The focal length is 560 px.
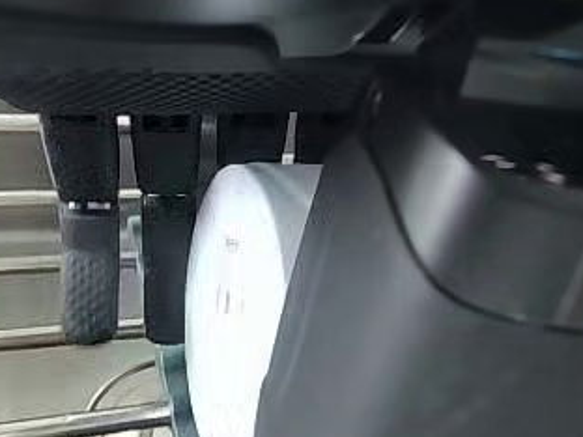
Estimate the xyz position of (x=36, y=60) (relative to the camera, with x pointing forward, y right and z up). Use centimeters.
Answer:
(6.6, -3.1, 1.9)

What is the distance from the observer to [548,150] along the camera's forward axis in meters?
0.06

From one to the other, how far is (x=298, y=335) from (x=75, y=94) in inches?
1.98

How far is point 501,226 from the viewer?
5.9cm

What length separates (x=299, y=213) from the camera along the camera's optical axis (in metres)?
0.09

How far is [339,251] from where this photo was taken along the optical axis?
0.07 metres

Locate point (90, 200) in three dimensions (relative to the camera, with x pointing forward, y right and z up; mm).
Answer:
(132, -49, 4)

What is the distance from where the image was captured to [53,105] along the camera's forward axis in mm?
89

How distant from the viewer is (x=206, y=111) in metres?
0.10

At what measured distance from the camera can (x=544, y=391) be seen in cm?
6.7

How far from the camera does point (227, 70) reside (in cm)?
7.1

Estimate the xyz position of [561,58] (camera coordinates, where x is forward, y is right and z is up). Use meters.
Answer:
(0.063, 0.027, 0.017)

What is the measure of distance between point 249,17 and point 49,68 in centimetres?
2.8

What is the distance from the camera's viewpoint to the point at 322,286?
74 mm

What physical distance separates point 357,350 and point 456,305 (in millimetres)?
13
